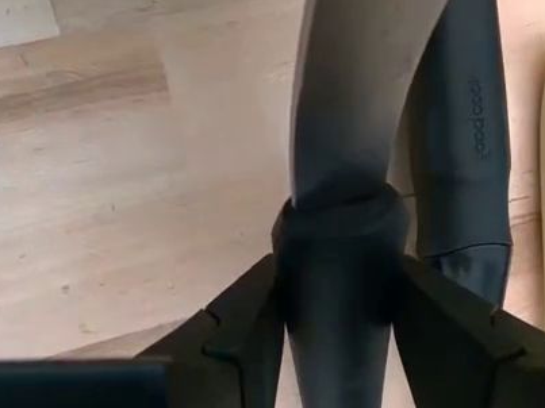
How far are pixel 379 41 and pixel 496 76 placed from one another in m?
0.075

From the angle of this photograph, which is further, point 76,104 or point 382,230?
point 76,104

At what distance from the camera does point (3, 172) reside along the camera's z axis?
0.130m

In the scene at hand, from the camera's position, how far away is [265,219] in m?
0.141

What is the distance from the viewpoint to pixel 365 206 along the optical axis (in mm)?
84

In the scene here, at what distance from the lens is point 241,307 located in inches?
3.03

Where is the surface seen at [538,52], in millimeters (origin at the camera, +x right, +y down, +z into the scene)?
(90, -51, 141)

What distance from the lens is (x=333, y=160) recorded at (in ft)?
0.261

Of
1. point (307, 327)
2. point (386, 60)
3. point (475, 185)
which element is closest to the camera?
point (386, 60)

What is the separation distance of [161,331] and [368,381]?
0.244 ft

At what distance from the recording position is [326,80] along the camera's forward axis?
7.1 cm

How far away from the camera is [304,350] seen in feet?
0.308

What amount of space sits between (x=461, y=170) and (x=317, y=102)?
6.8 centimetres

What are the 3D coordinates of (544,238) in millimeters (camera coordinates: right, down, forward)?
(96, 12, 149)

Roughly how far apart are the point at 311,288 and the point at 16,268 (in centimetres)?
9.8

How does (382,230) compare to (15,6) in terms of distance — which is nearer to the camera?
(382,230)

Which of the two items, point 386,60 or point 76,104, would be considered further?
point 76,104

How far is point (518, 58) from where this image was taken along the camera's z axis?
141mm

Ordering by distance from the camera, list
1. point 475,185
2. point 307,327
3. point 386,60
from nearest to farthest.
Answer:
point 386,60
point 307,327
point 475,185

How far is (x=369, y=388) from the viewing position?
0.319 ft

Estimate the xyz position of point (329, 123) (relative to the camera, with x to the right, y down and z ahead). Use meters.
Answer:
(0.010, -0.014, 0.076)

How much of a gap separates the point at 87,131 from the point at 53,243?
0.036 meters
